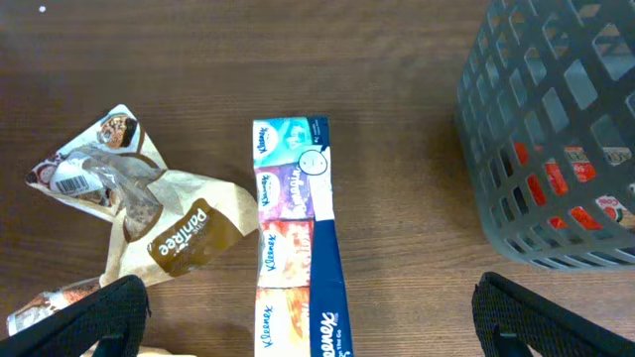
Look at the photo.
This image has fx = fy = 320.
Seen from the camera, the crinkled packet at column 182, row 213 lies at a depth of 29.2 cm.
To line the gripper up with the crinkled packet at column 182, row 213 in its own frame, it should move 12.3 cm to the left and 8.5 cm down.
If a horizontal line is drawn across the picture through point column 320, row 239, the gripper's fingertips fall below it.
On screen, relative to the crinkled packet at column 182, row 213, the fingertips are lower.
